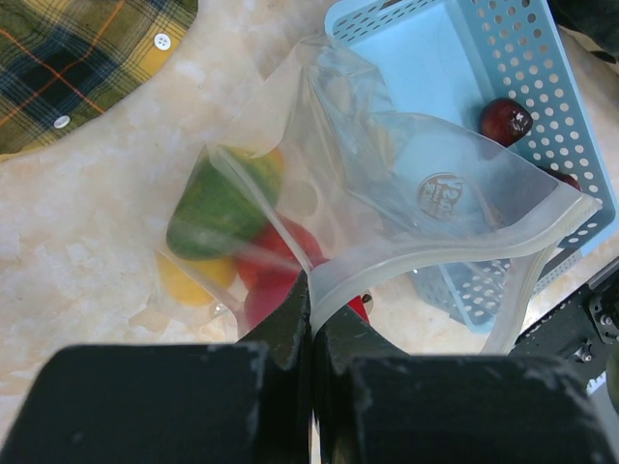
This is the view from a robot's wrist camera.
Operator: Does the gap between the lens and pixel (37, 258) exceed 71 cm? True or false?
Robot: false
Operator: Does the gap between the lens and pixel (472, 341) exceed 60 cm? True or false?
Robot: false
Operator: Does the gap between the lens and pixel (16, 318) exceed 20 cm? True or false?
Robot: true
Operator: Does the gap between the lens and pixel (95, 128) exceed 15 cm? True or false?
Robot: true
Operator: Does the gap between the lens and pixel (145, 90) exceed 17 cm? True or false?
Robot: true
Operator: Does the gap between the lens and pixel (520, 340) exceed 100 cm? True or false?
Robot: false
